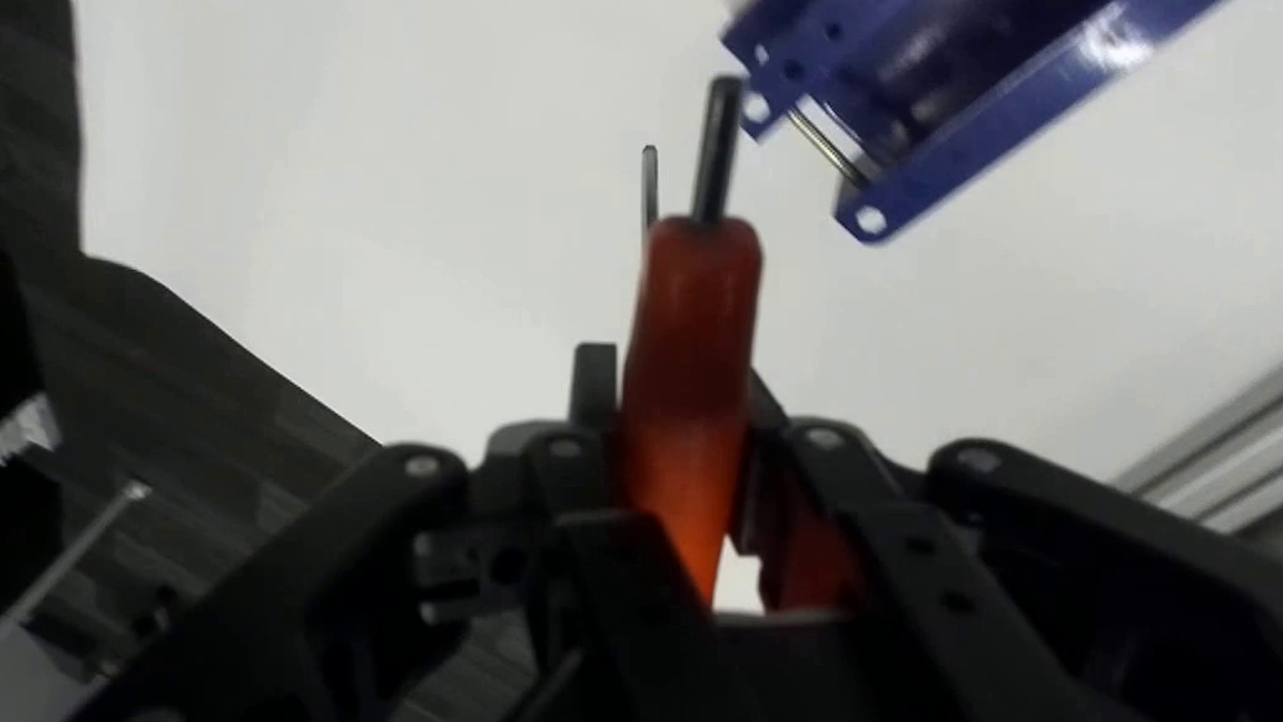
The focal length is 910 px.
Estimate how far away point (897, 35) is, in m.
0.400
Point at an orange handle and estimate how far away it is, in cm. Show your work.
Location: (689, 351)
Edges: (622, 401), (747, 412)
Apparent size = sqrt((747 - 622)^2 + (412 - 401)^2) = 125 px
Real size ≈ 1.9 cm
Distance from the camera = focal length * real size / apparent size = 910 * 1.9 / 125 = 13.8 cm
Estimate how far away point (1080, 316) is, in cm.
45.0
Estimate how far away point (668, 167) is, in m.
0.501
